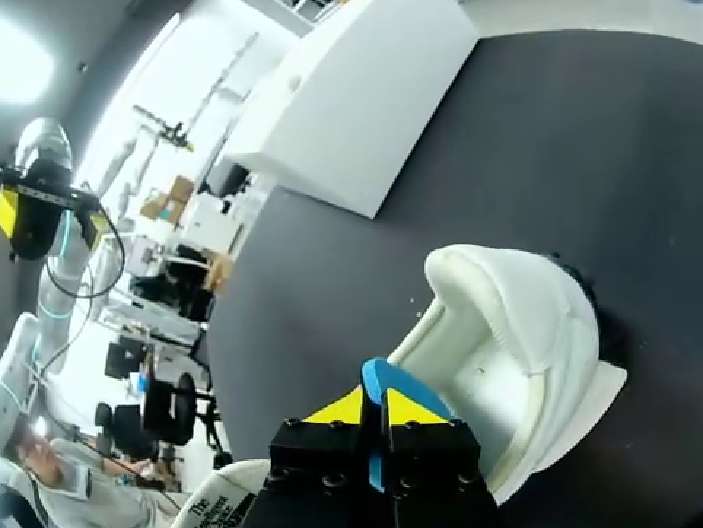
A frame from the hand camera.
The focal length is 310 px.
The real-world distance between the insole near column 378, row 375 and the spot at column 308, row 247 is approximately 31.2 cm.
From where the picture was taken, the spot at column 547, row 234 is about 17.5 cm away.
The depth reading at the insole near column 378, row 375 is 11.5 cm.
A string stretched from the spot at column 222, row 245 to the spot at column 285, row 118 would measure 369.6 cm.
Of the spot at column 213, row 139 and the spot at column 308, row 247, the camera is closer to the spot at column 308, row 247.
